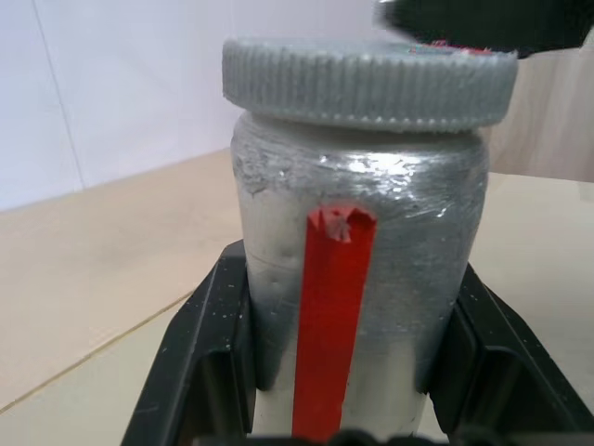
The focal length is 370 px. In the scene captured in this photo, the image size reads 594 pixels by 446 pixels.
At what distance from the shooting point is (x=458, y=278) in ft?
0.21

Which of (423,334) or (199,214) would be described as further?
(199,214)

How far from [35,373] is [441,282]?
0.25m

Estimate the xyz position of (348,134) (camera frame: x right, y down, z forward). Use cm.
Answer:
(0.8, -1.3, 5.4)

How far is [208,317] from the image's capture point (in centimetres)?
6.4

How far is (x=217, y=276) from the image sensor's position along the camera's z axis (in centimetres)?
7.2

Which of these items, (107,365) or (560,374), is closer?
(560,374)

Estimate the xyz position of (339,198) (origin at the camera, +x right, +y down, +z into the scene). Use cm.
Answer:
(0.6, -0.4, 5.5)

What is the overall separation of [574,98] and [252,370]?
1.10 meters

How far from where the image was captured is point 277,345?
6.8 cm

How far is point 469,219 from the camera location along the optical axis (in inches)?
2.33

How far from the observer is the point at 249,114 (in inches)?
2.37

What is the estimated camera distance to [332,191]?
5.5 centimetres

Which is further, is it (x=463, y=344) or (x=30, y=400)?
(x=30, y=400)

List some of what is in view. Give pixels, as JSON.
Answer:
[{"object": "lid", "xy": [368, 81]}]

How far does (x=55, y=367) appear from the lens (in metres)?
0.22

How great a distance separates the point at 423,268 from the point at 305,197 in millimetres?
22

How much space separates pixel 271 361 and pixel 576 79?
3.596 feet
